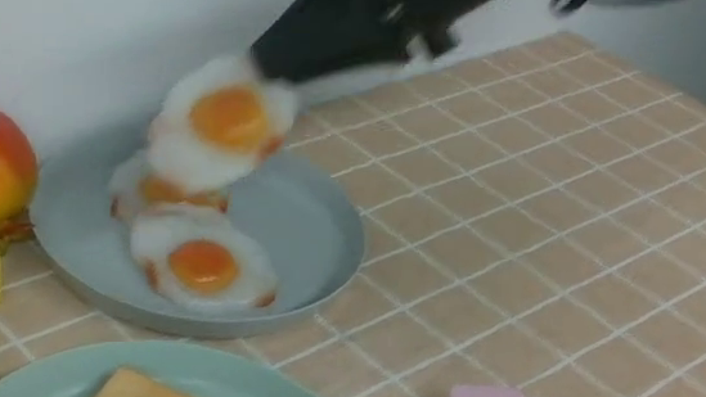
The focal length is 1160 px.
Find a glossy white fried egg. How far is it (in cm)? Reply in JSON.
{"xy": [208, 270], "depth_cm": 62.2}
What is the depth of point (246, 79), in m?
0.589
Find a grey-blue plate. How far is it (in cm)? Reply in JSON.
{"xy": [295, 212], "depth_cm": 71.1}
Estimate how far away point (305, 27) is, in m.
0.569
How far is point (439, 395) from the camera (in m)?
0.610
